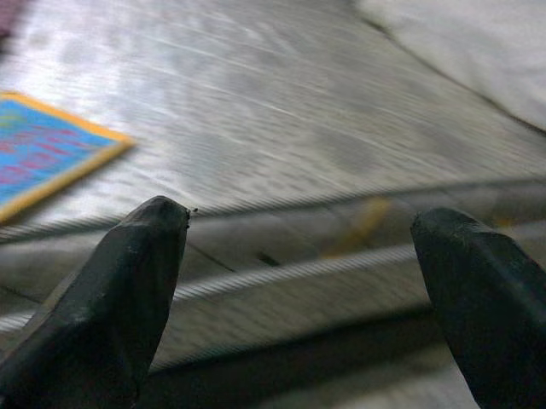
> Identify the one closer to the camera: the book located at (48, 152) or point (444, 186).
The book located at (48, 152).
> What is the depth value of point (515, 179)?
About 40.9 centimetres.
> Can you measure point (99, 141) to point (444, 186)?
About 36.9 centimetres.
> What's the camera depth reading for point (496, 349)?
About 6.6 centimetres.
